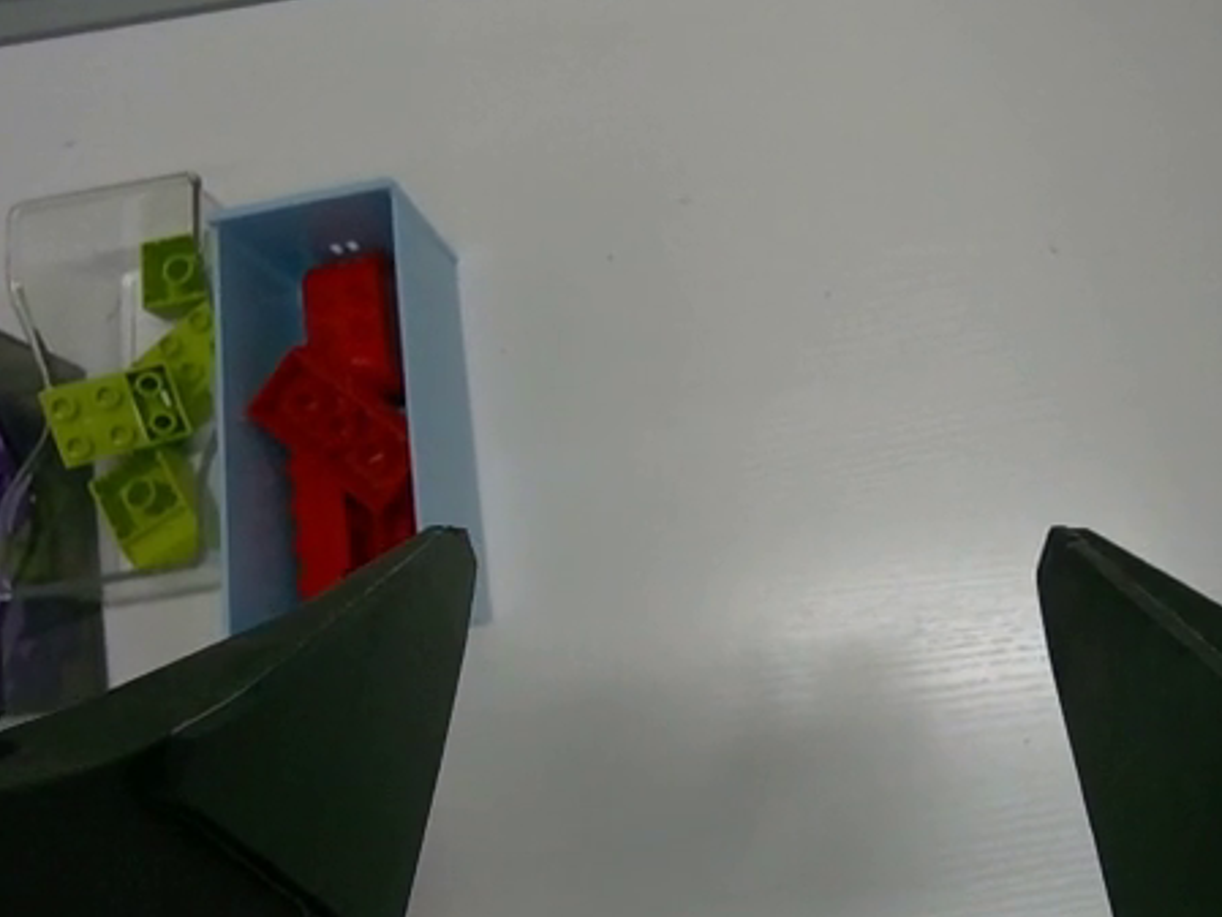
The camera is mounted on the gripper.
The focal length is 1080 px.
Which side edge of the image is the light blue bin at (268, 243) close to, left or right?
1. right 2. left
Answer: 2
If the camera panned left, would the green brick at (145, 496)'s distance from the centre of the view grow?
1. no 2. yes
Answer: 1
